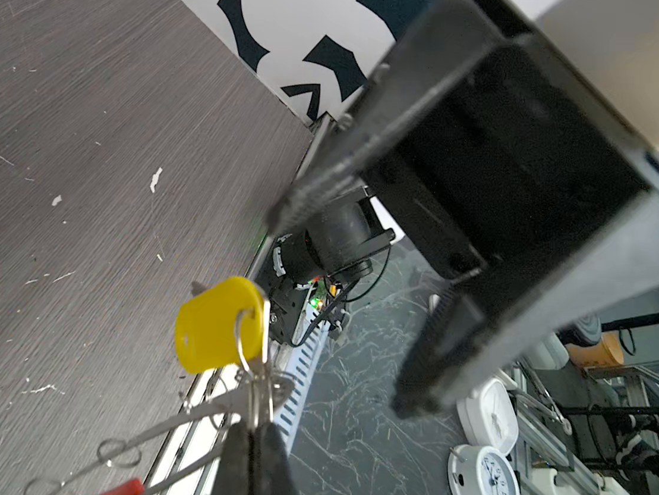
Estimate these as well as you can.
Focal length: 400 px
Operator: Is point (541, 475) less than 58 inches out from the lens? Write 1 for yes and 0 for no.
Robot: 1
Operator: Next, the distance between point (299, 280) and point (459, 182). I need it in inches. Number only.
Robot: 14.3
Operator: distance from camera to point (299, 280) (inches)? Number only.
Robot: 19.7
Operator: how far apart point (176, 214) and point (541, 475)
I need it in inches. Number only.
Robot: 28.0
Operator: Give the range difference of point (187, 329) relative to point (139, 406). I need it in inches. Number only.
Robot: -8.8
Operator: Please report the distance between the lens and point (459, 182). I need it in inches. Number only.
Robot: 5.9
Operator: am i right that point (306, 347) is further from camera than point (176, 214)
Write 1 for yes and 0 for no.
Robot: 1
